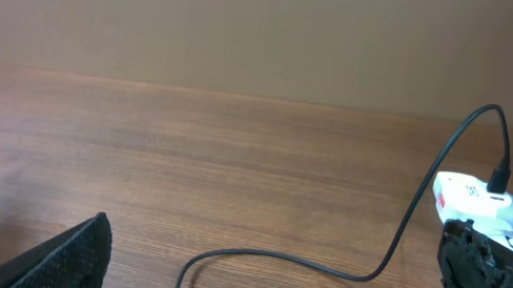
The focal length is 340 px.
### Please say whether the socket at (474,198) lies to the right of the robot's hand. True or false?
true

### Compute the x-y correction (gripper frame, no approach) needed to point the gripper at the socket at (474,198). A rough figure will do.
It's 7 in right and 5 in down.

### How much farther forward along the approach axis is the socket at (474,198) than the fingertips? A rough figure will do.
Something like 7 in.

